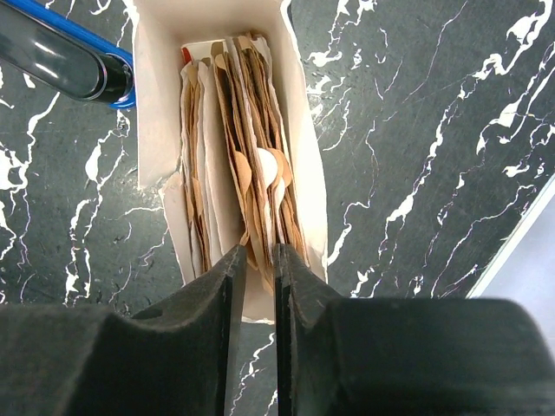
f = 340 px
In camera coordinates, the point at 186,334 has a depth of 45mm.
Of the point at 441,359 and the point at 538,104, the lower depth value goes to the point at 441,359.
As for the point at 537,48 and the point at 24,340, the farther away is the point at 537,48.
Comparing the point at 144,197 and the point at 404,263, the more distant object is the point at 404,263.
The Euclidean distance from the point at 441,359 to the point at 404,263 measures 293mm.
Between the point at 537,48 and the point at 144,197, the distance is 316mm.
